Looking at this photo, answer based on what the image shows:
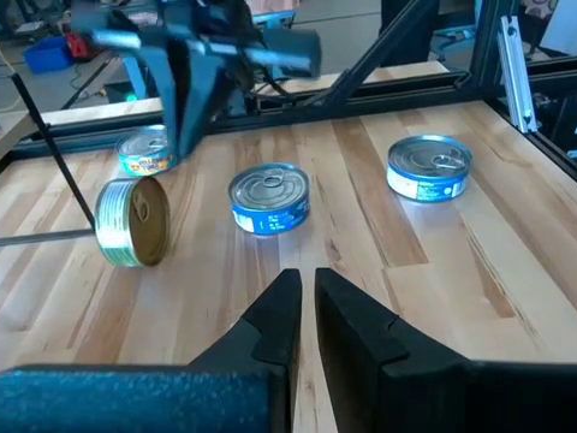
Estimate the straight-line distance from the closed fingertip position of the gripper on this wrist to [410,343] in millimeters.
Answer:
47

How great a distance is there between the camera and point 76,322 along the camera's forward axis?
0.330 m

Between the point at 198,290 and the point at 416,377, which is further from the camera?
the point at 198,290

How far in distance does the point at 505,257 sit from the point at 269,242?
21.2 centimetres

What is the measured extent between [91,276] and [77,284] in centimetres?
1.5

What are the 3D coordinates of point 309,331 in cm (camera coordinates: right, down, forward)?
(1.6, 8.9, 30.3)

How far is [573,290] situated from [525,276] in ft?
0.109

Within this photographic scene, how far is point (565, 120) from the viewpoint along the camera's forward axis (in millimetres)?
607

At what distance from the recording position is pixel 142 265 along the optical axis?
0.350 metres

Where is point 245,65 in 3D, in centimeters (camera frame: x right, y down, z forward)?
(-3.0, -10.6, 27.2)

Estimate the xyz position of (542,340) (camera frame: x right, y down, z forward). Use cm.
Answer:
(18.0, 8.8, 27.9)

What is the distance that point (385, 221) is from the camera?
39.4cm

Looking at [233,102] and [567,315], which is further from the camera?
[233,102]

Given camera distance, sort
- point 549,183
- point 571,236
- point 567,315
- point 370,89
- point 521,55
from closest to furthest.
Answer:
point 567,315, point 571,236, point 549,183, point 521,55, point 370,89

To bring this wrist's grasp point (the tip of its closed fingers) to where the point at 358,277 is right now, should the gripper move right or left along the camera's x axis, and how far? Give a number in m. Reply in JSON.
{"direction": "right", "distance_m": 0.055}

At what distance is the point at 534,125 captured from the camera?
0.501 meters

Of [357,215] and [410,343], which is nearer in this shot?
[410,343]

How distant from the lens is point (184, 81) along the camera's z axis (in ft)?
0.923

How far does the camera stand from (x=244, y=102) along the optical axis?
22.50 inches

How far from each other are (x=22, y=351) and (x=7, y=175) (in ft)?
1.165

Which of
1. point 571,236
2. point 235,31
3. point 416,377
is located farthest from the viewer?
point 571,236

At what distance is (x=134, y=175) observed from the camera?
1.673ft

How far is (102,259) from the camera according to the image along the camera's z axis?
0.391m

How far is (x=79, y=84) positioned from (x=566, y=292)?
375.8cm

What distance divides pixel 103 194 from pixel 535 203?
41.1 centimetres

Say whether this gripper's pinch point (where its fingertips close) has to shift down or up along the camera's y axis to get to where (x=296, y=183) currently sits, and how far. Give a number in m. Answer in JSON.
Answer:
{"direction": "up", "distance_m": 0.055}

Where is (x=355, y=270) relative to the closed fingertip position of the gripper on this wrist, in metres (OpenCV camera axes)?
(0.052, 0.027, 0.239)
